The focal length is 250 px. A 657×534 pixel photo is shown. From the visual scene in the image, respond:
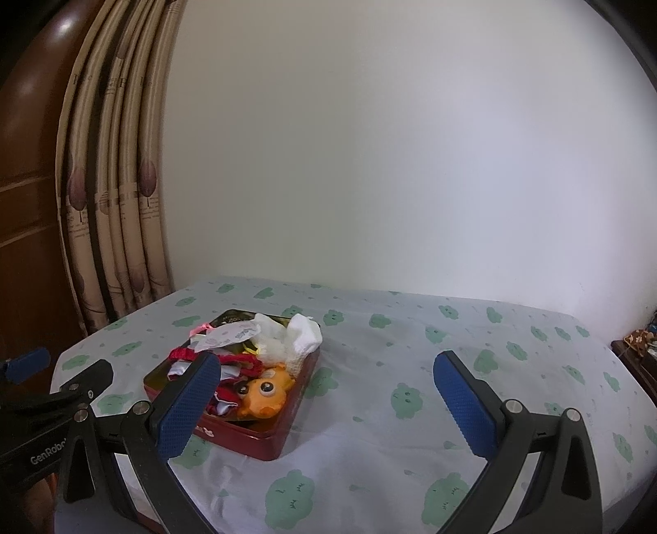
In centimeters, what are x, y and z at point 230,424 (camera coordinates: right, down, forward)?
(-9.4, 13.8, 20.1)

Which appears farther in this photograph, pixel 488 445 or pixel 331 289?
pixel 331 289

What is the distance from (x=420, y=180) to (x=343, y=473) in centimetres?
59.9

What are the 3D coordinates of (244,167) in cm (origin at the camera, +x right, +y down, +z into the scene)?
(-24.2, -32.5, 65.5)

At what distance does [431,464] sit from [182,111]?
110.5 cm

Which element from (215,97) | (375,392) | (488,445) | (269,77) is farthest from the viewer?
(215,97)

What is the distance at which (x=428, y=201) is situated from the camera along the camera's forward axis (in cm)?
56.6

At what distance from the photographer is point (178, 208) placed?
762 millimetres

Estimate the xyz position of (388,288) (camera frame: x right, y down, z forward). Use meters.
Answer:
(0.162, 0.023, 0.664)

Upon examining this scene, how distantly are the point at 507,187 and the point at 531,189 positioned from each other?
0.08 metres

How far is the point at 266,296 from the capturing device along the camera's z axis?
0.63 metres

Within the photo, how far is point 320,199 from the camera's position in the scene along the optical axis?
24.98 inches

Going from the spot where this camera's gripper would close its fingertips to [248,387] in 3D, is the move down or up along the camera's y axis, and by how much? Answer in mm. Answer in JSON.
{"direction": "down", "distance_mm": 80}

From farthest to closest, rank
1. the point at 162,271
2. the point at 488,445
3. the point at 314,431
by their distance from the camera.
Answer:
the point at 162,271
the point at 314,431
the point at 488,445

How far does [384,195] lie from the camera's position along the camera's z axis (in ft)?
1.93

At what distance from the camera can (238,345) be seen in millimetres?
282

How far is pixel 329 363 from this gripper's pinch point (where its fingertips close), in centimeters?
27.3

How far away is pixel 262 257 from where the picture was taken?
732 mm

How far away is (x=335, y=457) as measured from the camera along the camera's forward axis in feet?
0.71

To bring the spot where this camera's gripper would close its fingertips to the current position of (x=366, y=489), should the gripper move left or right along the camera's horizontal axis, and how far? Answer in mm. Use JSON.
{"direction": "right", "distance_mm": 35}

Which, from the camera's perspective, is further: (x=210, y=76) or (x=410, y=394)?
(x=210, y=76)

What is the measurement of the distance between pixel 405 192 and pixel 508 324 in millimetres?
413

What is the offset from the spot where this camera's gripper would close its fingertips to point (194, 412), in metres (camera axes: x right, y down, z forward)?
(-0.052, 0.014, -0.052)

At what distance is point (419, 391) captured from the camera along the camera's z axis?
0.32m

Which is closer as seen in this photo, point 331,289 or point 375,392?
point 375,392

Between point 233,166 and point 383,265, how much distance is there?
1.706 feet

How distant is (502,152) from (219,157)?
0.80 metres
